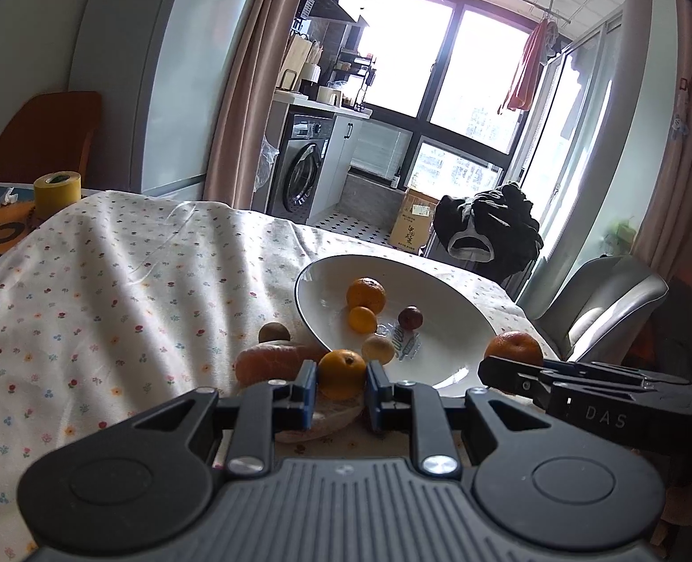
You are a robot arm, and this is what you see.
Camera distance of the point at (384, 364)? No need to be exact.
I'd say 28 centimetres.

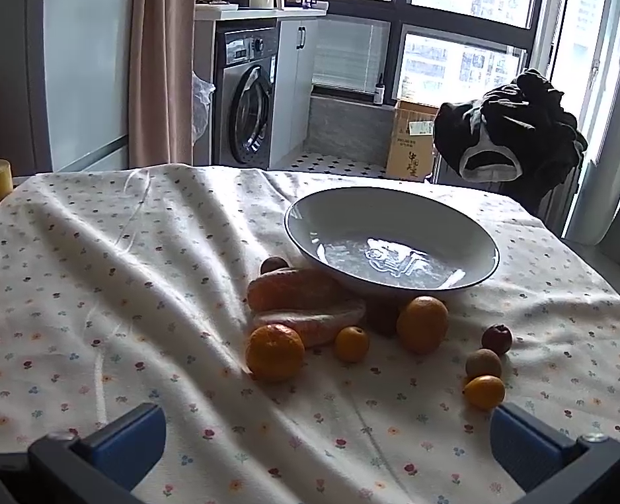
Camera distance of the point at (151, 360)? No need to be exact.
I'd say 33 centimetres.

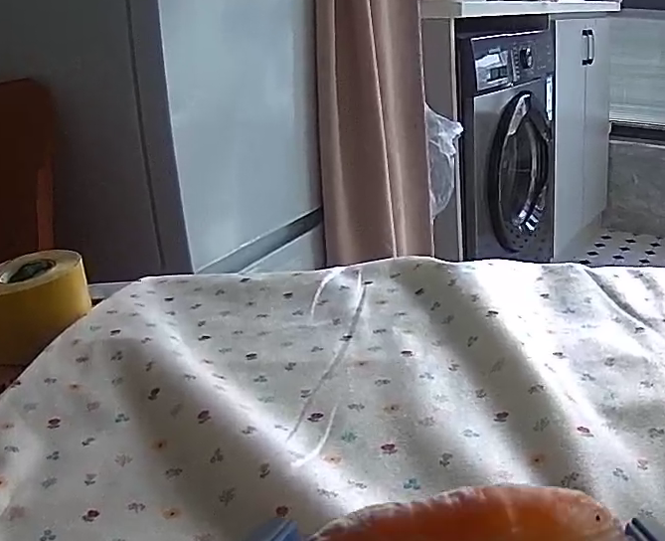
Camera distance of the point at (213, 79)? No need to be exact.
I'd say 100 centimetres.

